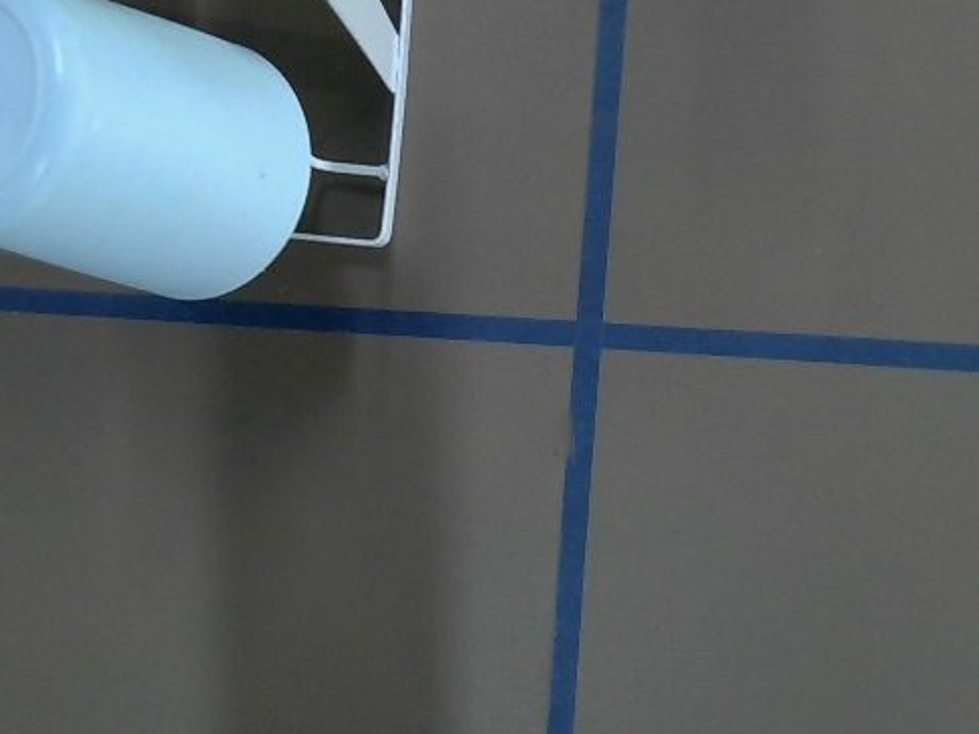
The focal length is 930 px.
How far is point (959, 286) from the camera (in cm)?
33.0
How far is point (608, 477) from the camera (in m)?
0.344
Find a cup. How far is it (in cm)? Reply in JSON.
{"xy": [85, 133], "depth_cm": 19.2}
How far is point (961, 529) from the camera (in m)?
0.333
